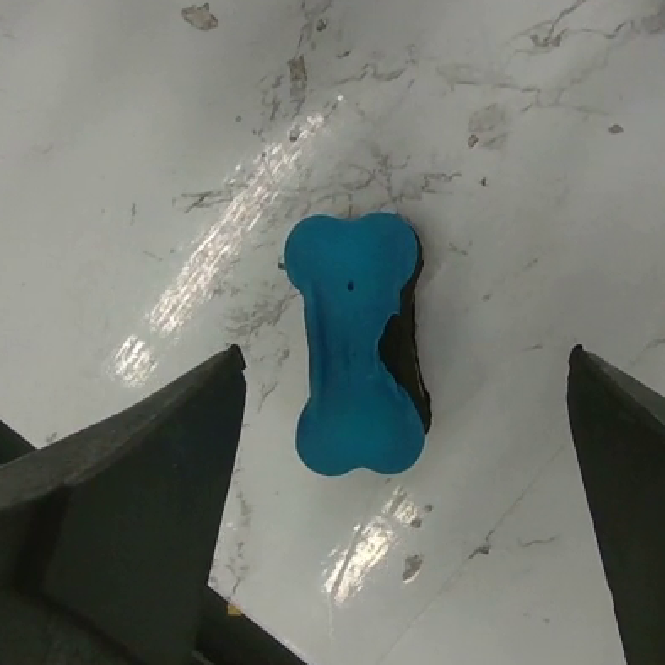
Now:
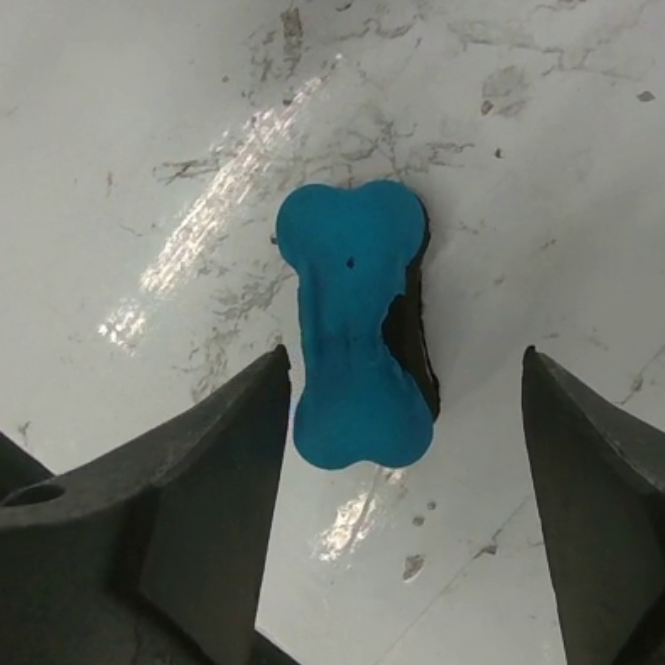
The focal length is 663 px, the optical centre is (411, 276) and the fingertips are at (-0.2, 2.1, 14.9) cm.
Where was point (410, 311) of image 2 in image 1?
[405, 329]
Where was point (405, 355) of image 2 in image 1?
[400, 370]
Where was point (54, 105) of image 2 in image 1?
[85, 144]
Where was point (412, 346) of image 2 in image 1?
[406, 362]
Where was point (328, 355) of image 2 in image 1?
[330, 370]
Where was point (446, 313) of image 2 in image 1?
[437, 329]
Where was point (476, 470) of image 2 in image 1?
[468, 476]
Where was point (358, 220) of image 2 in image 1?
[358, 247]
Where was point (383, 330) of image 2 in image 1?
[379, 347]
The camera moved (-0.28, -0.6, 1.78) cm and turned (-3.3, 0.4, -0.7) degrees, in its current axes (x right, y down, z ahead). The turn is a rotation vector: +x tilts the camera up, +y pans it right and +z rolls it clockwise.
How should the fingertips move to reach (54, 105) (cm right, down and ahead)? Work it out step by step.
Match in image 1: (85, 144)
Lens distortion: small
With the camera's turn undone = (85, 144) rotated by (3.3, -0.4, 0.7) degrees = (77, 99)
Parallax in x = 77 − 54 = 23 px
Pixels from centre = 77 − 411 = -334 px
Depth = (focal length × move right − pixels from centre × move ahead) ÷ parallax = (663 × (-0.28) − (-334) × 1.78) ÷ 23 = (-185.64 − (-594.52)) ÷ 23 = 408.88 ÷ 23 = 17.8 cm
Right of the camera ≈ -9.7 cm
Down from the camera ≈ -4.7 cm
From the fingertips = (right, down, depth) − fingertips = (-9.7, -4.7, 17.8) − (-0.2, 2.1, 14.9) = (-9.5, -6.8, 2.9) cm
Between the fingers? no
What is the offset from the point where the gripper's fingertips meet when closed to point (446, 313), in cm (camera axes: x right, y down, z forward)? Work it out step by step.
Match in image 1: (437, 329)
Lens distortion: small
With the camera's turn undone = (437, 329) rotated by (3.3, -0.4, 0.7) degrees = (432, 291)
Parallax in y = 291 − 313 = -22 px
Pixels from centre = 291 − 276 = 15 px
Depth = (focal length × move down − pixels from centre × move ahead) ÷ parallax = (663 × (-0.6) − 15 × 1.78) ÷ (-22) = (-397.8 − 26.7) ÷ (-22) = -424.5 ÷ (-22) = 19.3 cm
Right of the camera = (x − centre x) × depth ÷ focal length = (446 − 411) × 19.3 ÷ 663 = 1.0 cm
Down from the camera = (y − centre y) × depth ÷ focal length = (313 − 276) × 19.3 ÷ 663 = 1.1 cm
From the fingertips = (right, down, depth) − fingertips = (1.0, 1.1, 19.3) − (-0.2, 2.1, 14.9) = (1.2, -1.0, 4.4) cm
Between the fingers? no
